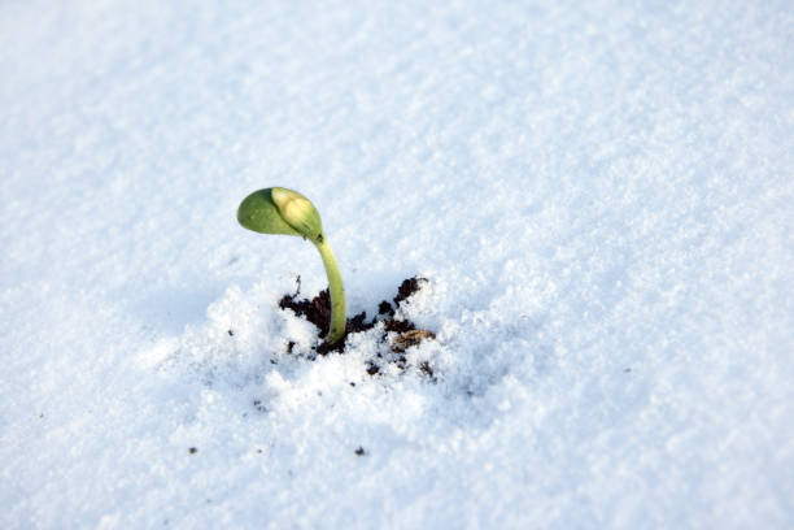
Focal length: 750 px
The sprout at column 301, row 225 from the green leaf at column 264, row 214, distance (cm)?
1.4 cm

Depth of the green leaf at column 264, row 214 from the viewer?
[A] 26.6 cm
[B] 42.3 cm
A

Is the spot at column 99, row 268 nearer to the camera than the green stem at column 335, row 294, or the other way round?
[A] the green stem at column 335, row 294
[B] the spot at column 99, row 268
A

